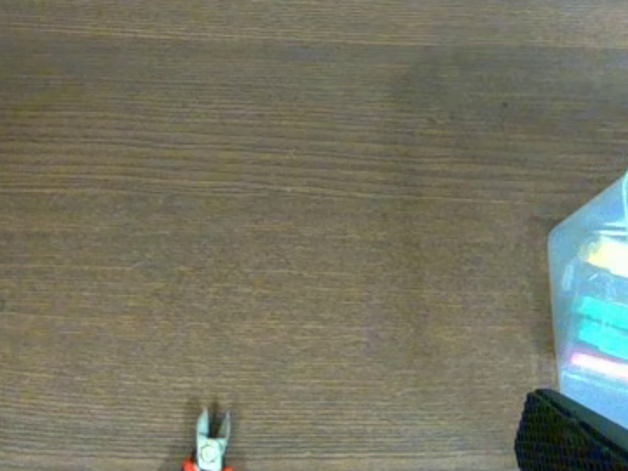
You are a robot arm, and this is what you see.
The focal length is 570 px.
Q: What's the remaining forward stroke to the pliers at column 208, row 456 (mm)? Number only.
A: 130
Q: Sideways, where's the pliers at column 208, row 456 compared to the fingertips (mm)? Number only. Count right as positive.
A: -22
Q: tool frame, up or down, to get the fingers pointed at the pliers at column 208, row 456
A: down
